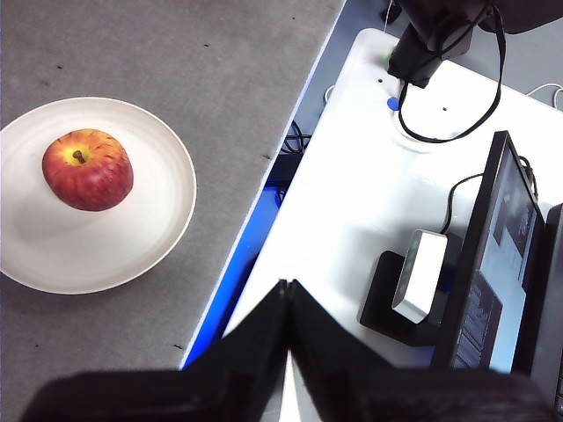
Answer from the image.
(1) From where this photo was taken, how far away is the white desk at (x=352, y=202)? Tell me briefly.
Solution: The distance from the camera to the white desk at (x=352, y=202) is 18 in.
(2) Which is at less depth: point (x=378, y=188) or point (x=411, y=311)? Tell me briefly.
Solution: Of the two, point (x=378, y=188) and point (x=411, y=311), the one nearest the camera is point (x=411, y=311).
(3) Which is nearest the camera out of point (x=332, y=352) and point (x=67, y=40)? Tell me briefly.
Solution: Point (x=332, y=352) and point (x=67, y=40) differ in depth, and the closer of them is point (x=332, y=352).
